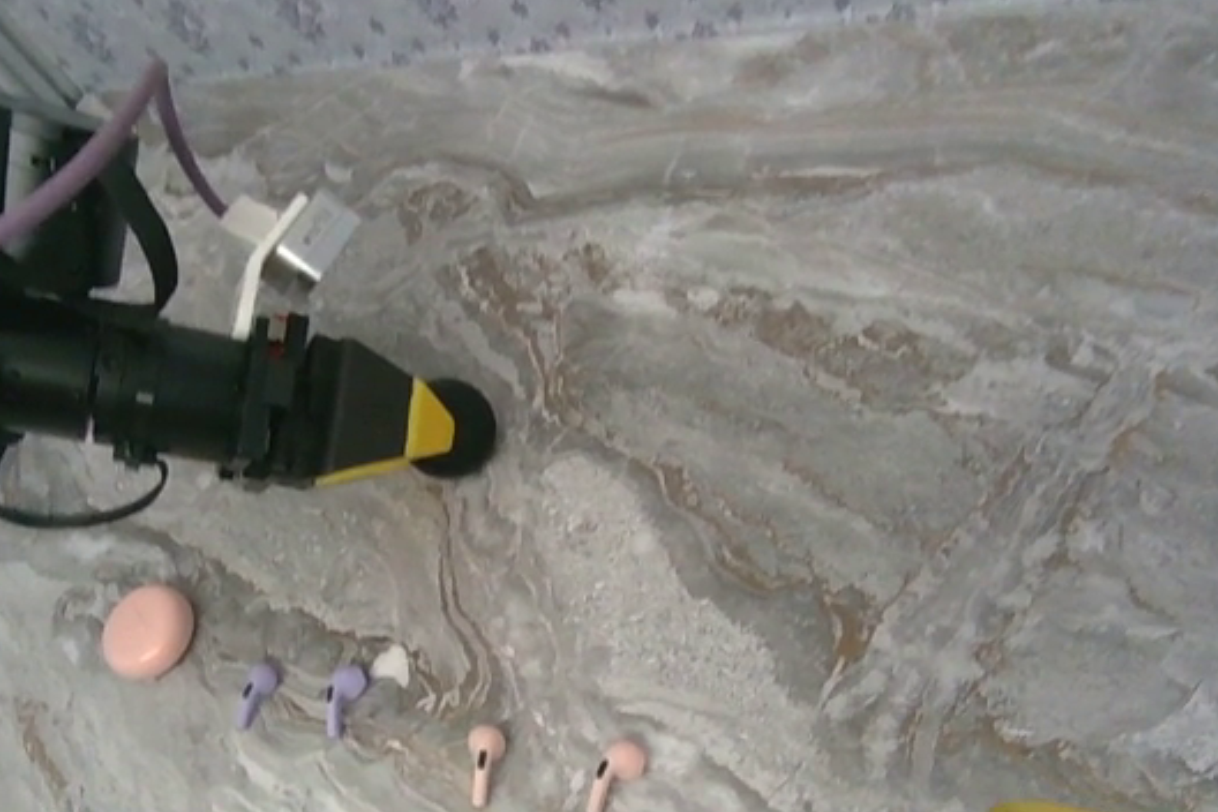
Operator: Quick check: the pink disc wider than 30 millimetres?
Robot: Yes
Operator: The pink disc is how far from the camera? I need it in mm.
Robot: 449
